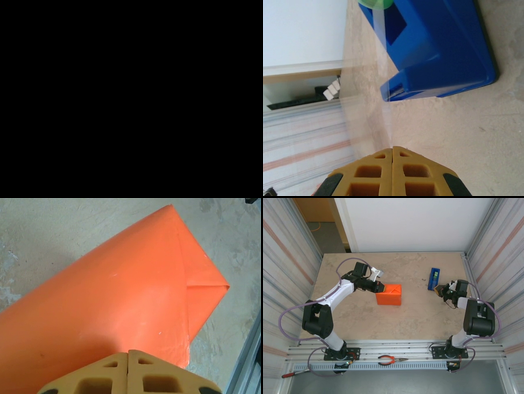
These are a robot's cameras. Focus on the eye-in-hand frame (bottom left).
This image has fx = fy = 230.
farther from camera (pixel (122, 208) vs pixel (80, 220)) = Pixel (122, 208).
the beige mottled tabletop located at (29, 209) depth value = 23.3 centimeters.
nearest to cam (the grey metal rail located at (256, 335)|pixel (190, 292)) = Pixel (190, 292).
closer to camera (pixel (186, 215) vs pixel (110, 287)) = Pixel (110, 287).
pixel (210, 209) depth beyond pixel (92, 310) = 34.1 centimeters.
